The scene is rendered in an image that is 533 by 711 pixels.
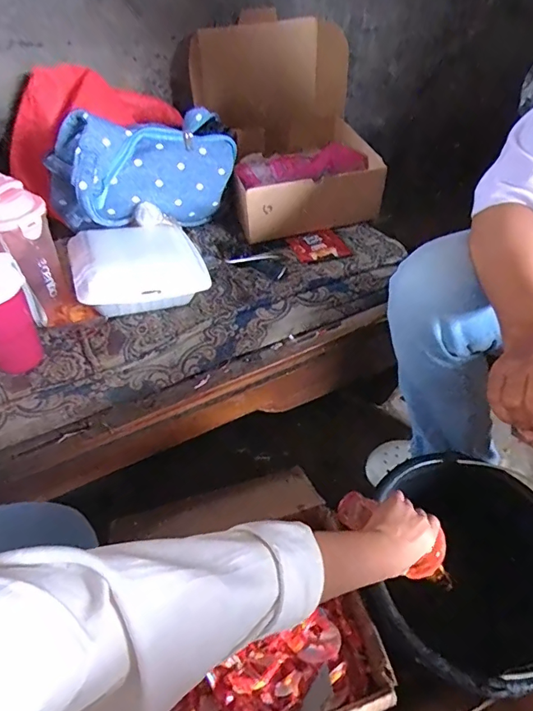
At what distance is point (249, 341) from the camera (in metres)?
0.68

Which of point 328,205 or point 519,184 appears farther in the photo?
point 328,205

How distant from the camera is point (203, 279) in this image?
0.65 metres

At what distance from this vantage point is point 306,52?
94.2cm

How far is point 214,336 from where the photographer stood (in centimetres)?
65.7

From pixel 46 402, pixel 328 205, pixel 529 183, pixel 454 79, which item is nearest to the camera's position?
pixel 529 183

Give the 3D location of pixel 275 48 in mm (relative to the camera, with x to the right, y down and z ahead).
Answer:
(18, -641, 935)

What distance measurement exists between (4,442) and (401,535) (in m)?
0.49

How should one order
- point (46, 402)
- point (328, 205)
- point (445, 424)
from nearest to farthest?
point (46, 402) → point (445, 424) → point (328, 205)

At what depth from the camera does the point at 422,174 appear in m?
1.43

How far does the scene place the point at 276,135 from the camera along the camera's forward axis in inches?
39.50

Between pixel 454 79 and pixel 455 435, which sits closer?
pixel 455 435

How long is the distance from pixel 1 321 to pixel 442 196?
56.82 inches

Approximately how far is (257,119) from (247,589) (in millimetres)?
967

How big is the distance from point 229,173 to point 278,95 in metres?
0.32

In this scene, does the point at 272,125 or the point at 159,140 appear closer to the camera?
the point at 159,140

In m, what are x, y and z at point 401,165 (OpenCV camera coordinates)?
(0.421, -0.591, 1.385)

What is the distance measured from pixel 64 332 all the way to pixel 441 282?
53.2 centimetres

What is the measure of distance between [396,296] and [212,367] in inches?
11.08

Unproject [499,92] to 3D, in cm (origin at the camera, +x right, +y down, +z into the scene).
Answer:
(70.6, -79.7, 134.9)

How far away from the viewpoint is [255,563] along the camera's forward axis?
296 millimetres

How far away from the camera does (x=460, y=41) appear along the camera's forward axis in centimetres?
116.6

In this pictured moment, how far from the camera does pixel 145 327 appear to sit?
655 millimetres
